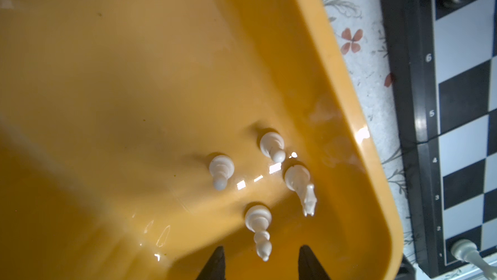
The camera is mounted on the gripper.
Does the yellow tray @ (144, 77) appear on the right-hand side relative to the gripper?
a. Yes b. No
b
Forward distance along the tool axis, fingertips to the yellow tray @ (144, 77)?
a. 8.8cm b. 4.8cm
b
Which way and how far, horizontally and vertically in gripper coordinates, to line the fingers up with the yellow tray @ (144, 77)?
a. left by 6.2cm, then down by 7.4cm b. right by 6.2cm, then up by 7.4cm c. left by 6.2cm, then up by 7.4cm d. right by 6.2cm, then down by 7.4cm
c
